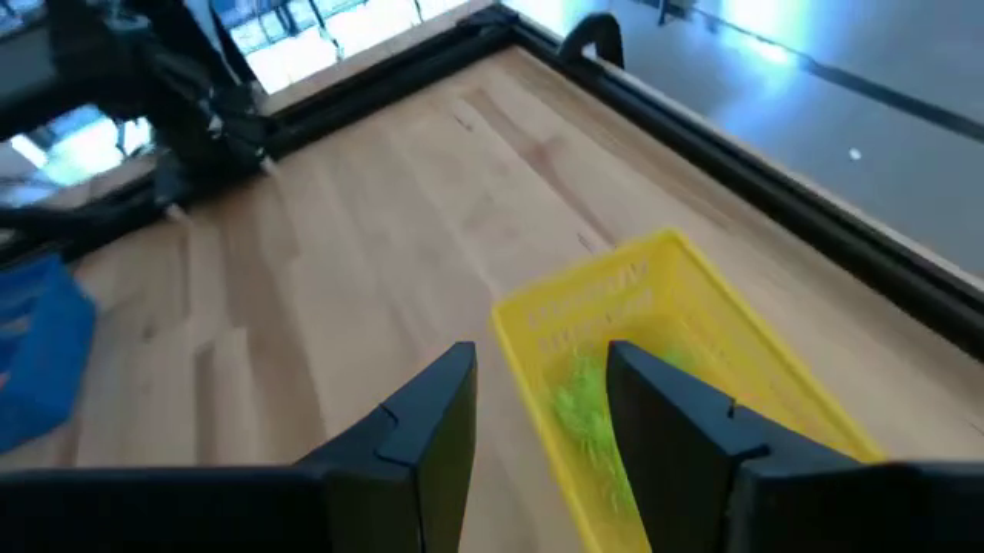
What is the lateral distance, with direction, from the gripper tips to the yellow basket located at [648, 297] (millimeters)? right: 74
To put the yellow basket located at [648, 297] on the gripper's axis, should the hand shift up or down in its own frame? down
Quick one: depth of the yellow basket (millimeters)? 295
